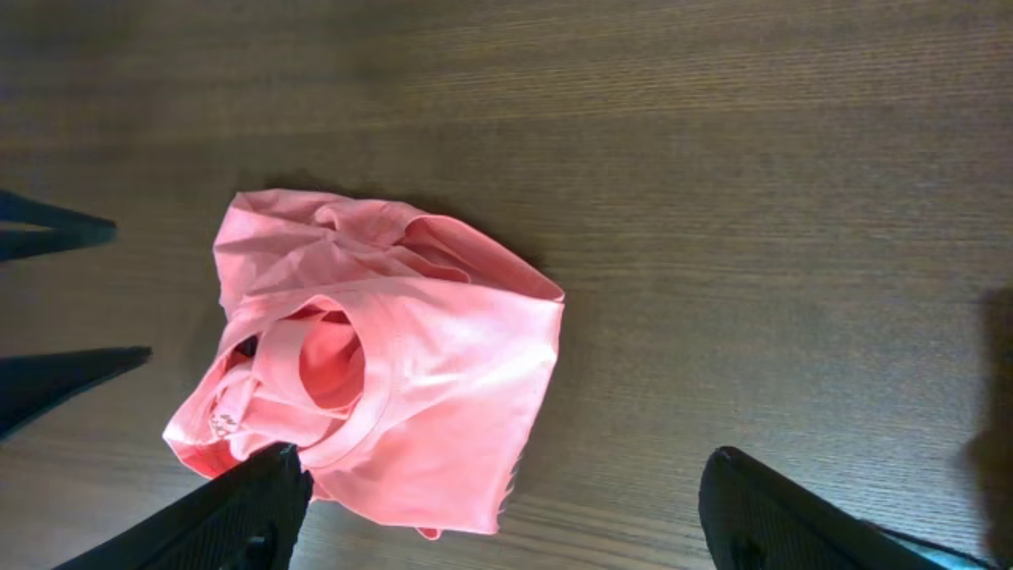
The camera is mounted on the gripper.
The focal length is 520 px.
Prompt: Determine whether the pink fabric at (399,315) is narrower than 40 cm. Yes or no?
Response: yes

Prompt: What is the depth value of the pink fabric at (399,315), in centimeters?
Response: 25.1 cm

